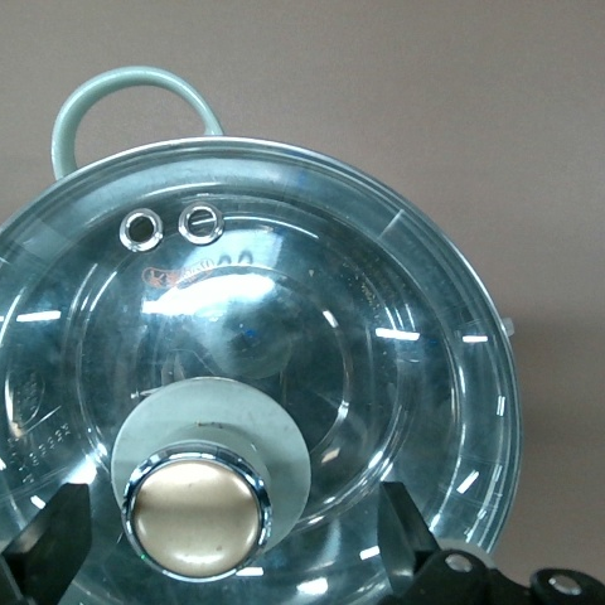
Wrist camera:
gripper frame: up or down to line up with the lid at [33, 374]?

The gripper should go up.

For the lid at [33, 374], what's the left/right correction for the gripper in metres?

Maybe 0.094m left.

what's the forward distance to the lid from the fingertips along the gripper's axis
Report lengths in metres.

0.056m in the pointing direction.

